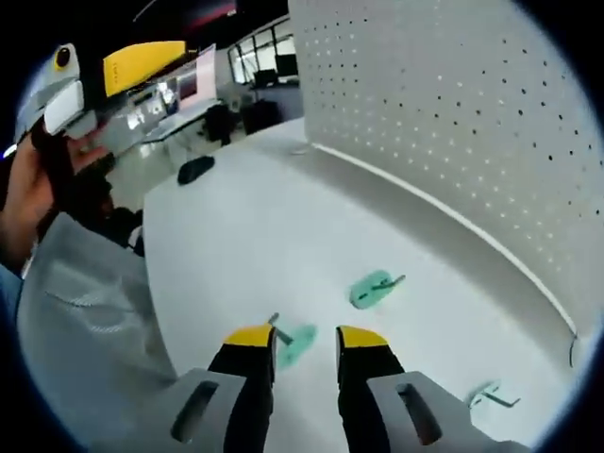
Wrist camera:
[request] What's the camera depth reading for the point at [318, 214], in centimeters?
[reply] 25.9 cm.
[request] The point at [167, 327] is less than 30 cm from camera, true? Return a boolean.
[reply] True
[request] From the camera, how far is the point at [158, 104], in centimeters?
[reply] 288.0 cm.
